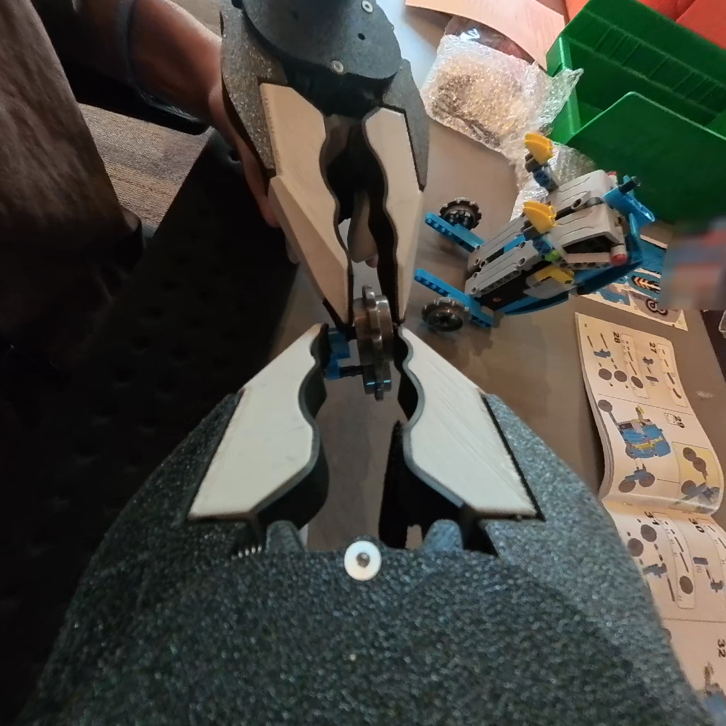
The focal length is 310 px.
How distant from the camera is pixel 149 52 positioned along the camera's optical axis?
208 millimetres

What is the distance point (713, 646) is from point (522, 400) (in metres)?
0.23

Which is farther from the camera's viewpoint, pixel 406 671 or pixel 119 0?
pixel 119 0

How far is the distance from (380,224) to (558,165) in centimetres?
30.0

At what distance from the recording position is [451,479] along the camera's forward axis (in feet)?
0.23

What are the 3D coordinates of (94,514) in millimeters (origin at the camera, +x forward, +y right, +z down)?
(165, -139, 78)

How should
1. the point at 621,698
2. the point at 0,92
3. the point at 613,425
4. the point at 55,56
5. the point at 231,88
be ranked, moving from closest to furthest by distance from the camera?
1. the point at 621,698
2. the point at 231,88
3. the point at 0,92
4. the point at 55,56
5. the point at 613,425

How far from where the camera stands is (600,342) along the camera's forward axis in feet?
1.06

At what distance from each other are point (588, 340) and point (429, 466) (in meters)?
0.33

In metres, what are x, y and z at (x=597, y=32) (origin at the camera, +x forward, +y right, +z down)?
(0.400, 0.307, -0.431)

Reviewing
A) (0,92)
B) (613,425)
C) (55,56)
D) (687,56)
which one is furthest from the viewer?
(687,56)

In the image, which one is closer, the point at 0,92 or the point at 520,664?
the point at 520,664

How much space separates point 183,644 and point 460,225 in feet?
1.07

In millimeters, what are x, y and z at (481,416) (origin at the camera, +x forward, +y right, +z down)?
(85, 33, 15)

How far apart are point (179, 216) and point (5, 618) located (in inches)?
9.43

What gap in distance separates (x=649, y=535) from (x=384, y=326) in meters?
0.30

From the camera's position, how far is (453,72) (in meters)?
0.36

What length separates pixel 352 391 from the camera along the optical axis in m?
0.24

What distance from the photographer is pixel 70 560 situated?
15.8 cm

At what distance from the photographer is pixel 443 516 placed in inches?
2.65

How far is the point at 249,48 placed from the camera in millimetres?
126

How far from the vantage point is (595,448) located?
283 mm

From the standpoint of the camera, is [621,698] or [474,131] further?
[474,131]
